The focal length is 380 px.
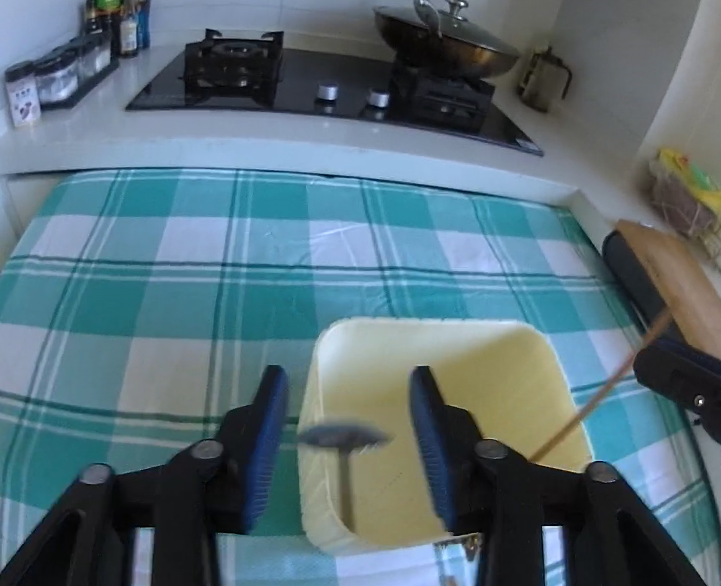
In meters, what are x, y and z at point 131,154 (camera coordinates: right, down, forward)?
(-0.320, -0.192, 0.442)

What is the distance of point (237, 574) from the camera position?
20.6 cm

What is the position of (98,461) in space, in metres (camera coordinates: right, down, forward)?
(-0.203, 0.135, 0.229)

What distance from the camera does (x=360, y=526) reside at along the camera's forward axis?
254 millimetres

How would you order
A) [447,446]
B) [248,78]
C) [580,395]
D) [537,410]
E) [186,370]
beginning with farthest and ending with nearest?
[248,78], [580,395], [186,370], [537,410], [447,446]

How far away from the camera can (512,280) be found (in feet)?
1.555

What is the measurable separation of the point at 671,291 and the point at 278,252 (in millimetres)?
545

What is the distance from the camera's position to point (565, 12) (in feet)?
2.543

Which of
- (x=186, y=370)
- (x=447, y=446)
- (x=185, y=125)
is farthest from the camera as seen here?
(x=185, y=125)

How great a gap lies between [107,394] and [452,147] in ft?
1.881

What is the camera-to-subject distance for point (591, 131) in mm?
788

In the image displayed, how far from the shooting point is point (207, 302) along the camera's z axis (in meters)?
0.355

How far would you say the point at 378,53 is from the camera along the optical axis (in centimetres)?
88.6

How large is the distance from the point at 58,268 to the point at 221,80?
452 millimetres

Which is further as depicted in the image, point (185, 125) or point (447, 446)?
point (185, 125)

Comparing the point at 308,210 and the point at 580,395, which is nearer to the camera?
the point at 580,395

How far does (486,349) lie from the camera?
25.4 cm

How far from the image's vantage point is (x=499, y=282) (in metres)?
0.464

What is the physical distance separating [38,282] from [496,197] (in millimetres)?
657

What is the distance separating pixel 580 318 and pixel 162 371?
49.3cm

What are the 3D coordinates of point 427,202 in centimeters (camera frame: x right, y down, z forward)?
(9.8, -13.1, 53.8)

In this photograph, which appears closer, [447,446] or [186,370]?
[447,446]

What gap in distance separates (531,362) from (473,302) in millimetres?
191
